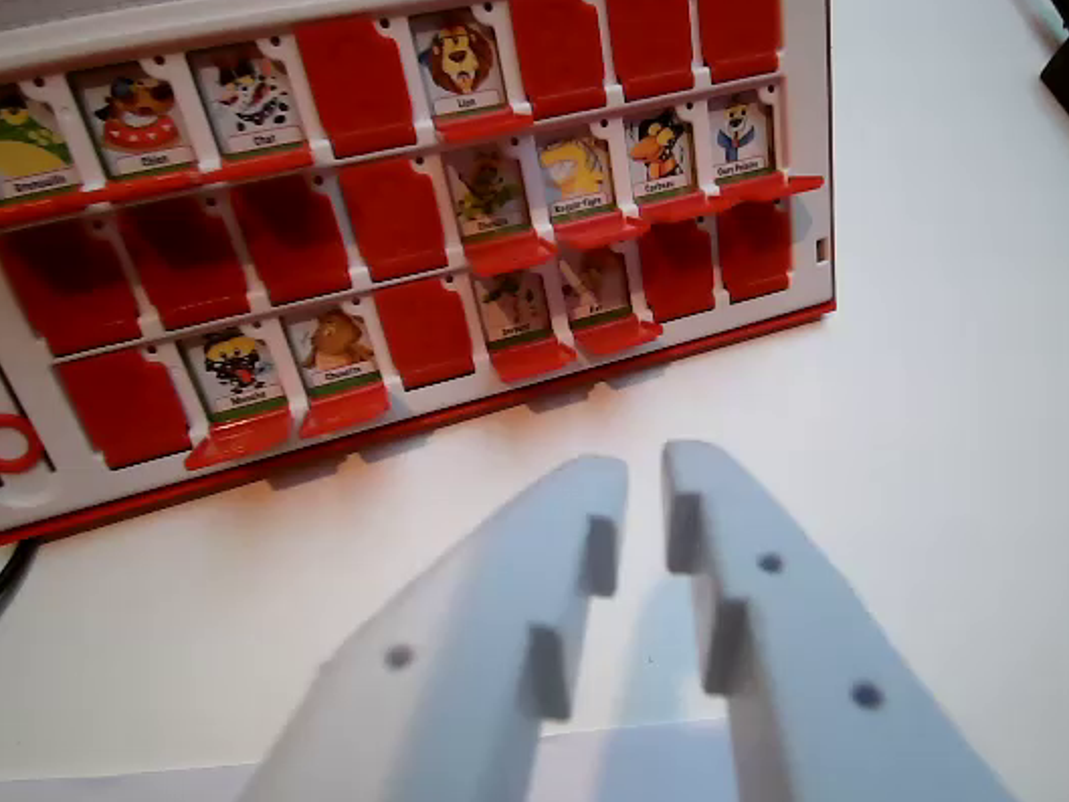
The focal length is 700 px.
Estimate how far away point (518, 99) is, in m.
0.22
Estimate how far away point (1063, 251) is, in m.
0.31
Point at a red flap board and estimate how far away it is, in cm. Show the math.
Location: (63, 271)
Endpoints: (22, 306), (118, 263)
Span in the image = sqrt((118 - 22)^2 + (306 - 263)^2) = 105 px
Actual span ≈ 2.9 cm
Distance from the camera = focal length * actual span / span in the image = 700 * 2.9 / 105 = 19.3 cm
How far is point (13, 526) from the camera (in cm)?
22.2
